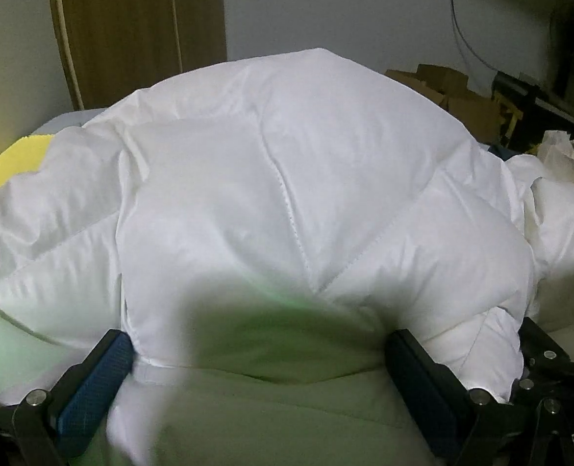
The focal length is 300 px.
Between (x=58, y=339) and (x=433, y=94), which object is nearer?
(x=58, y=339)

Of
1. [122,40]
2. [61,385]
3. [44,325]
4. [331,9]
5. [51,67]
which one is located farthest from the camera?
[331,9]

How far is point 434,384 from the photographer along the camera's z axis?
0.075 m

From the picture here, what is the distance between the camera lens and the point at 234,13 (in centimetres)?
131.5

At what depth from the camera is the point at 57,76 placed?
1.399 feet

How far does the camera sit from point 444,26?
1119 mm

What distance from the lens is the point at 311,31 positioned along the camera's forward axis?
4.355 feet

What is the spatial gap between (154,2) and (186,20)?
25.7cm

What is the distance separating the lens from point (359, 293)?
111mm

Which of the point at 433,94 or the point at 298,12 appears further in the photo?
the point at 298,12

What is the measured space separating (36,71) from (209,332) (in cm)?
62.7

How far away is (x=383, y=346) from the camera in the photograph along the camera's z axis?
0.109 m

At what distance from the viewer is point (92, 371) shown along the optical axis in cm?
7.4

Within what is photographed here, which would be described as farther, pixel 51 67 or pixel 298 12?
pixel 298 12

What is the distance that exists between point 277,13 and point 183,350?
66.62 inches

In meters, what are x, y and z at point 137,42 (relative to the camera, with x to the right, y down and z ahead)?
(-0.419, -0.564, 0.672)

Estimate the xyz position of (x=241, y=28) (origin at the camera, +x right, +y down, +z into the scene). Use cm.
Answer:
(-22.1, -113.1, 137.5)

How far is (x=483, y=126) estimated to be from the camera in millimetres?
1031

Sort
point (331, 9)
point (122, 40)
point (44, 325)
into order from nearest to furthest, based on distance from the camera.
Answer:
point (44, 325), point (122, 40), point (331, 9)

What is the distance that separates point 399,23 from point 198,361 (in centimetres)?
167.5

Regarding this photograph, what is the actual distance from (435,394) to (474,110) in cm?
128.9

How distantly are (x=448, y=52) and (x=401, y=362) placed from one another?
1698 millimetres

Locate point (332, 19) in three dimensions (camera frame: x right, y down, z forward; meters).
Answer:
(0.260, -1.099, 1.259)
